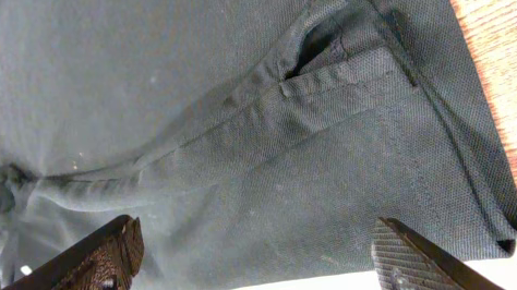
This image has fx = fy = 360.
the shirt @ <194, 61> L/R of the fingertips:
Left
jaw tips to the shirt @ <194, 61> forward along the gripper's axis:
12 cm
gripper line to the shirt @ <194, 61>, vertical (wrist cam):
Up by 1 cm
